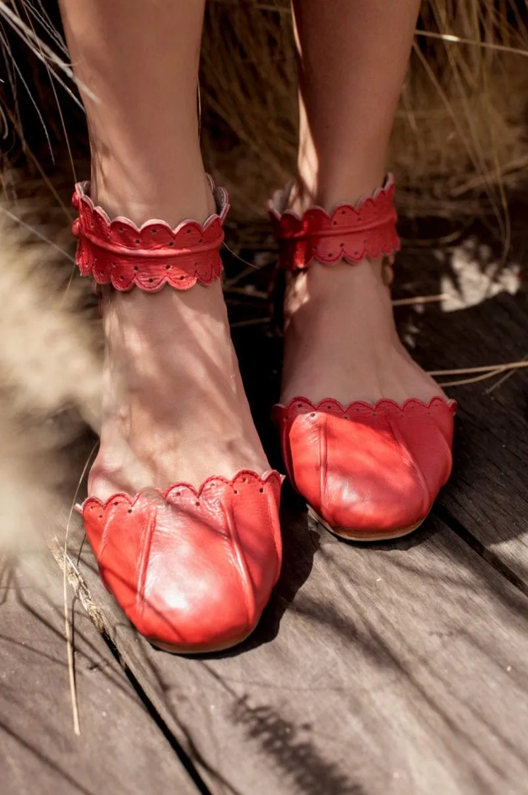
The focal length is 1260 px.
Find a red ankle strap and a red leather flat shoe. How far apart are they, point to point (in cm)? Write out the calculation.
Red ankle strap: at (147, 247), depth: about 64.0 cm
Red leather flat shoe: at (178, 526), depth: about 63.0 cm
Offset in the image plane: about 14.2 cm
Depth offset = 64.0 - 63.0 = 1.0 cm
Distance = sqrt(offset in the image plane^2 + depth offset^2) = sqrt(14.2^2 + 1.0^2) = 14.2 cm
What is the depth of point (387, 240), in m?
0.739
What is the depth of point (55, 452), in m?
0.741
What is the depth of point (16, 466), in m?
0.728
